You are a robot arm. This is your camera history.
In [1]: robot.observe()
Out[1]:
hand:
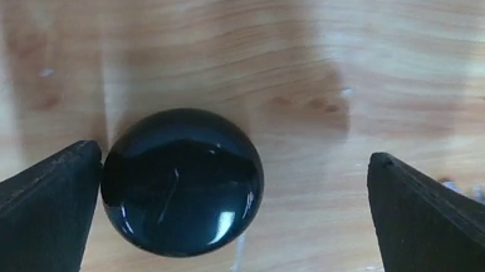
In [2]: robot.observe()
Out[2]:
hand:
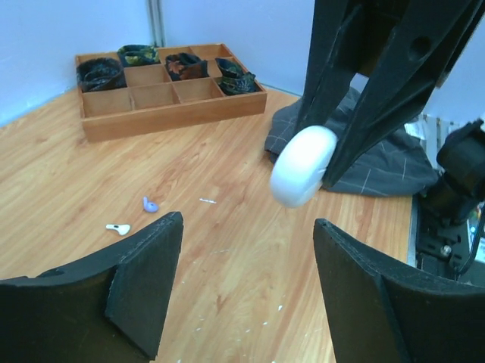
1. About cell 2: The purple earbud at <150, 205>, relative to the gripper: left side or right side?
Left.
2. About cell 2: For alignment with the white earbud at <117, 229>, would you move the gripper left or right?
Left.
